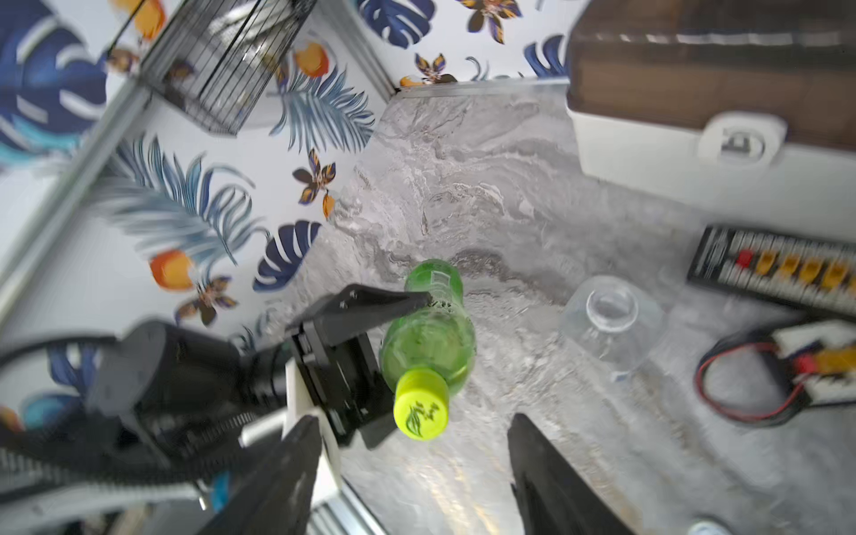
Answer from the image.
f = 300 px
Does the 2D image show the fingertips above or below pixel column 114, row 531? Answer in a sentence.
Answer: The fingertips appear above pixel column 114, row 531 in the 2D image.
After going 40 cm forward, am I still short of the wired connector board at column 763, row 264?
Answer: no
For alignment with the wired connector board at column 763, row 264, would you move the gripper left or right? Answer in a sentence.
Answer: To bring the tool in line with the wired connector board at column 763, row 264, nudge it right.
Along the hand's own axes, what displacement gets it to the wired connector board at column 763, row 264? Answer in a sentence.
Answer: Move the gripper 35.4 cm right, 5.0 cm down and 21.2 cm forward.
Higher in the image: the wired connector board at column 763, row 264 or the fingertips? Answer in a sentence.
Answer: The wired connector board at column 763, row 264 is higher in the image.
